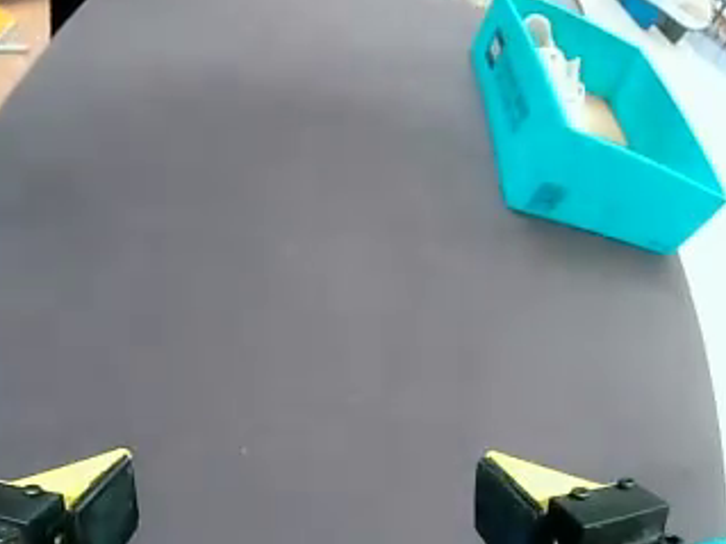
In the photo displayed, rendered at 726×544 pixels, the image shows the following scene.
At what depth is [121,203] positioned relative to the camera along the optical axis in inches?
16.73

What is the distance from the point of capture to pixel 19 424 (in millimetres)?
295

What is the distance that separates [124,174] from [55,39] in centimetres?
32.3

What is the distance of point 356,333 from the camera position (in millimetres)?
421

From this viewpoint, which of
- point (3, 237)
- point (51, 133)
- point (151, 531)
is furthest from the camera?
point (51, 133)

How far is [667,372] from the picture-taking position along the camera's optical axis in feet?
1.66

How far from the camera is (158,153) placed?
0.47m

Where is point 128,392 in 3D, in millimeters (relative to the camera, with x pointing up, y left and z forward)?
(-96, 184, 339)

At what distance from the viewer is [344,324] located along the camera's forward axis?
42.3 cm

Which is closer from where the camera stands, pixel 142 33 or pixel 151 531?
pixel 151 531

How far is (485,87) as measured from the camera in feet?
2.19

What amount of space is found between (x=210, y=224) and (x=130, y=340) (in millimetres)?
138

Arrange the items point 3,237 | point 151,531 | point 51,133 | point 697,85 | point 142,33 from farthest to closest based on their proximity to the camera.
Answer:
point 697,85
point 142,33
point 51,133
point 3,237
point 151,531

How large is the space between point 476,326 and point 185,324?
0.27m

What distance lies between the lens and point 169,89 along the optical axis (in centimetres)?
52.3

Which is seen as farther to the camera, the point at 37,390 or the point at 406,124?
the point at 406,124

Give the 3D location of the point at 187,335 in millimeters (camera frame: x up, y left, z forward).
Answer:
(-53, 145, 378)

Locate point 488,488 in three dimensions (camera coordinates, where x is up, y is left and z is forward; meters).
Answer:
(-0.051, -0.031, 0.104)

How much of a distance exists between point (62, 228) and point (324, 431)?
309 millimetres

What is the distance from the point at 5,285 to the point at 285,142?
333 millimetres

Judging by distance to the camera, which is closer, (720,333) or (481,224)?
(481,224)

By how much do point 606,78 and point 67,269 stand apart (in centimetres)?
88.9

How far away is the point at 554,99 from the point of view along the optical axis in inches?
18.65
